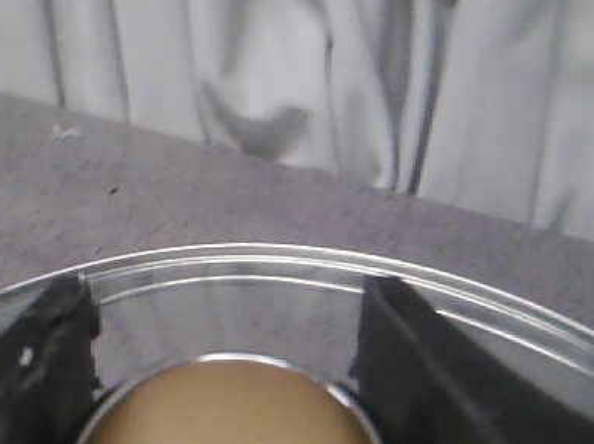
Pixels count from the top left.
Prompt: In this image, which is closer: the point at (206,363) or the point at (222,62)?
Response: The point at (206,363)

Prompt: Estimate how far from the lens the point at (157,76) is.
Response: 21.9 inches

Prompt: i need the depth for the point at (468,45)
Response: 18.6 inches

